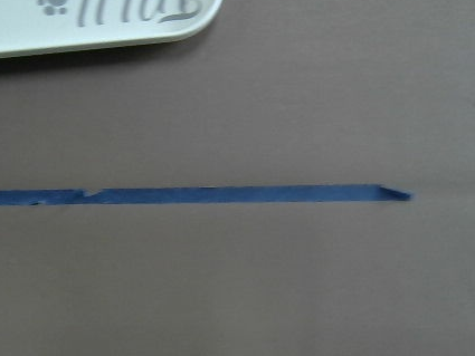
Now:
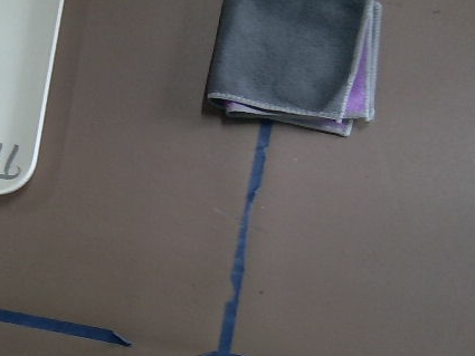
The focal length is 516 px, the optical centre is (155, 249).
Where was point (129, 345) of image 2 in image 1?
[408, 198]
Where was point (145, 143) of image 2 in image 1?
out of view
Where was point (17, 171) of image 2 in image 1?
[197, 6]
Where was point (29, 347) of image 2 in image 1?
[270, 228]
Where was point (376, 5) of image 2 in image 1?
out of view
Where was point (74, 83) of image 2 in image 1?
out of view
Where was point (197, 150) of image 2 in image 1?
out of view
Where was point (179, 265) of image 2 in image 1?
[450, 78]
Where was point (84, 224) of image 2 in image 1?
[305, 54]
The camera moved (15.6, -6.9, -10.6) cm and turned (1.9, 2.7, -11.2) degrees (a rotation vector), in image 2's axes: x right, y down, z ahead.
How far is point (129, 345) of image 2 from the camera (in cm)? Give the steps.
Match in image 1: (408, 198)
Lens distortion: small
Without the rotation = (408, 198) rotated by (-1.9, -2.7, 11.2) degrees = (382, 263)
Parallax in x = 382 − 129 = 253 px
Pixels from centre = 382 − 155 = 227 px
Depth = (focal length × move right − pixels from centre × move ahead) ÷ parallax = (516 × 15.6 − 227 × (-10.6)) ÷ 253 = (8049.6 − (-2406.2)) ÷ 253 = 10455.8 ÷ 253 = 41.3 cm
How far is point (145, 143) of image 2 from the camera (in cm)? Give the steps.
Match in image 1: out of view, so can't triangulate
Estimated depth ≈ 43.5 cm
